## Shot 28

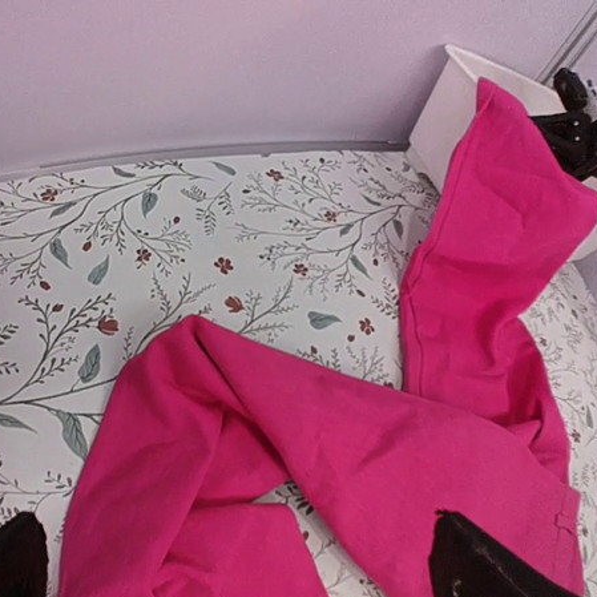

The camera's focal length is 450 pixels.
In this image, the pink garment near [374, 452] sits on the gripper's right.
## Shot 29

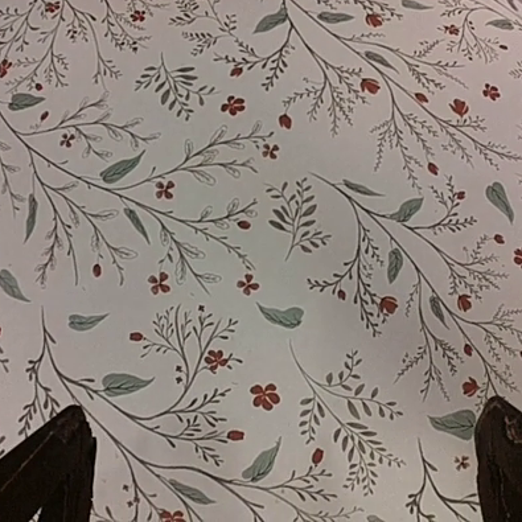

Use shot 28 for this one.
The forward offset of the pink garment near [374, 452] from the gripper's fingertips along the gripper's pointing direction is 16.1 cm.
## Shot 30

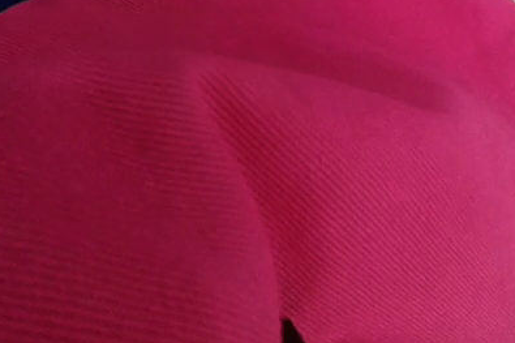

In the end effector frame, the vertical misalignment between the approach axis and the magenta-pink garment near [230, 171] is 4.0 cm up.
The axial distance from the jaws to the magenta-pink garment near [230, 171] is 0.9 cm.
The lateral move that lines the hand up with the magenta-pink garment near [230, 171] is 0.3 cm to the right.
